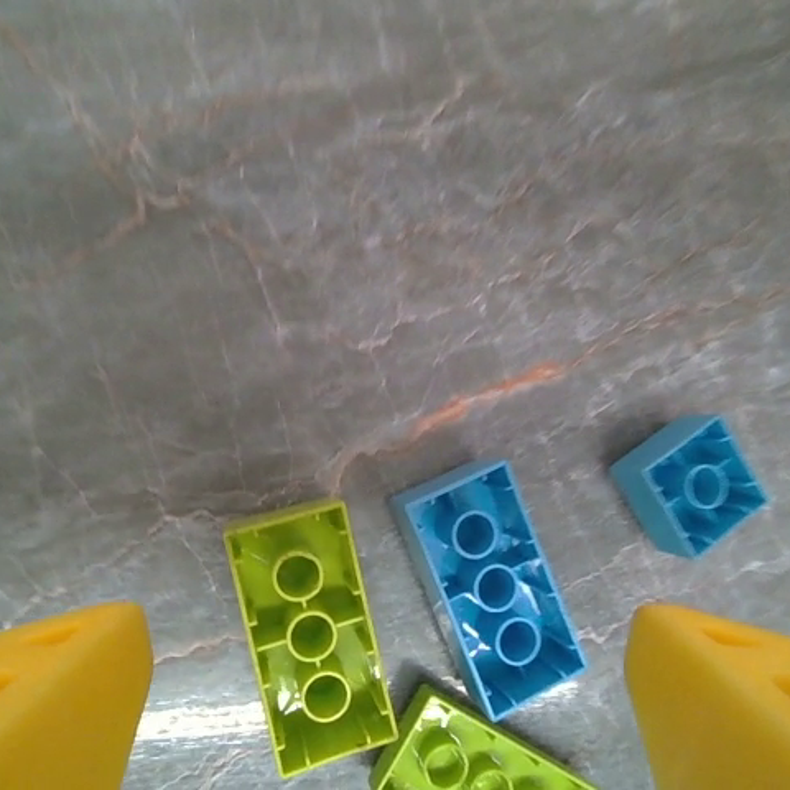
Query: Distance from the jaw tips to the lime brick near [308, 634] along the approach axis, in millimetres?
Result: 56 millimetres
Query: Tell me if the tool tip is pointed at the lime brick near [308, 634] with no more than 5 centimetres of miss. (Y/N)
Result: N
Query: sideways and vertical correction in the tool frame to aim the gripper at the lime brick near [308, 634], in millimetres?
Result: left: 21 millimetres; down: 59 millimetres
